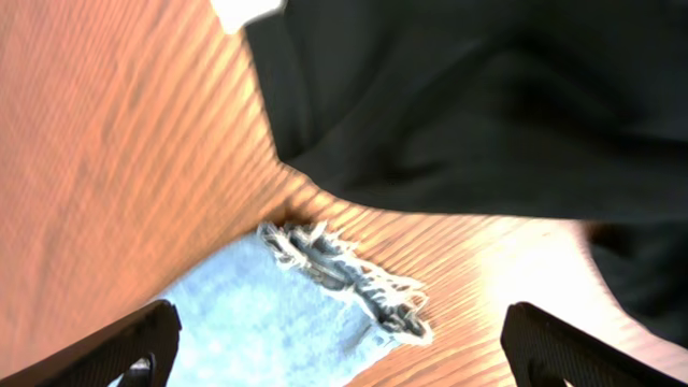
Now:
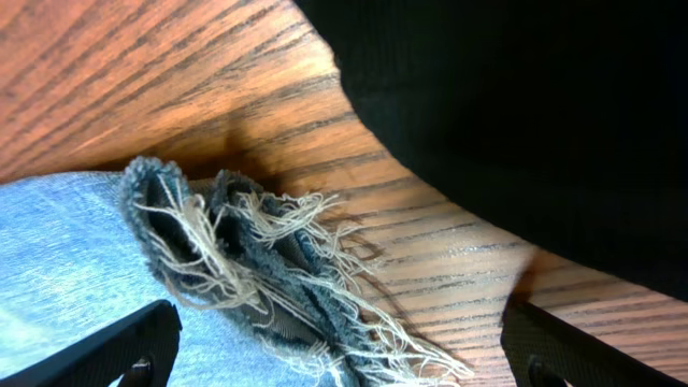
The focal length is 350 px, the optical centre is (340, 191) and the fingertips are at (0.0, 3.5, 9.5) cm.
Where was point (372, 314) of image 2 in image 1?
[368, 268]
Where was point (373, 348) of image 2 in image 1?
[374, 284]
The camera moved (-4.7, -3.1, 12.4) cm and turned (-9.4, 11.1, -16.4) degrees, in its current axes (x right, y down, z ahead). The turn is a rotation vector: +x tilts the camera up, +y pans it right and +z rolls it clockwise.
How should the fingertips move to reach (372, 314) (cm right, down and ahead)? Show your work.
In image 1: (368, 268)
Lens distortion: small
Without the rotation = (368, 268) rotated by (9.4, -11.1, 16.4) degrees = (286, 205)
Shift in y = 205 - 314 = -109 px
Pixels from centre = 205 - 191 = 14 px
Depth = (focal length · move down - pixels from centre · move ahead) / shift = (350 · (-3.1) - 14 · 12.4) / (-109) = (-1085 - 173.6) / (-109) = -1258.6 / (-109) = 11.5 cm
Right of the camera = (x - centre x) · depth / focal length = (372 - 340) · 11.5 / 350 = 1.1 cm
Down from the camera = (y - centre y) · depth / focal length = (314 - 191) · 11.5 / 350 = 4.0 cm
Offset = (right, down, depth) - fingertips = (1.1, 4.0, 11.5) - (0.0, 3.5, 9.5) = (1.1, 0.5, 2.0) cm
Between the fingers? no
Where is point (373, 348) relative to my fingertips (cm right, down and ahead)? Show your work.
In image 1: (374, 284)
Lens distortion: small
Without the rotation = (374, 284) rotated by (9.4, -11.1, 16.4) degrees = (288, 222)
Shift in y = 222 - 348 = -126 px
Pixels from centre = 222 - 191 = 31 px
Depth = (focal length · move down - pixels from centre · move ahead) / shift = (350 · (-3.1) - 31 · 12.4) / (-126) = (-1085 - 384.4) / (-126) = -1469.4 / (-126) = 11.7 cm
Right of the camera = (x - centre x) · depth / focal length = (373 - 340) · 11.7 / 350 = 1.1 cm
Down from the camera = (y - centre y) · depth / focal length = (348 - 191) · 11.7 / 350 = 5.2 cm
Offset = (right, down, depth) - fingertips = (1.1, 5.2, 11.7) - (0.0, 3.5, 9.5) = (1.1, 1.7, 2.2) cm
Between the fingers? no
